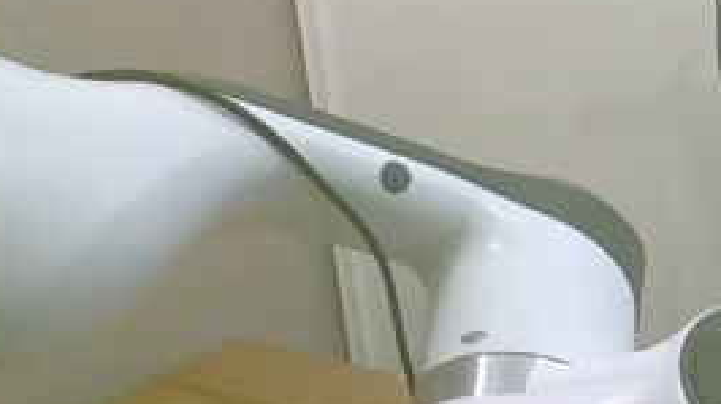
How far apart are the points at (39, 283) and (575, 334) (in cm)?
21.3
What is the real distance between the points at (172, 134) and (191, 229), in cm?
3.6
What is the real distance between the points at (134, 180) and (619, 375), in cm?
19.2
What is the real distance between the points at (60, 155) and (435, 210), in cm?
17.3
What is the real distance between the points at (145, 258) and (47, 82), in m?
0.070
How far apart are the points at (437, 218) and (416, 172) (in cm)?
2.4
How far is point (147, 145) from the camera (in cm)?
37.9
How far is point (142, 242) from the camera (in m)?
0.369
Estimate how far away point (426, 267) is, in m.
0.495
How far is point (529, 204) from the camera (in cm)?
47.5
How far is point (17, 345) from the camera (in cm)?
35.6
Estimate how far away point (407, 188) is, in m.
0.460
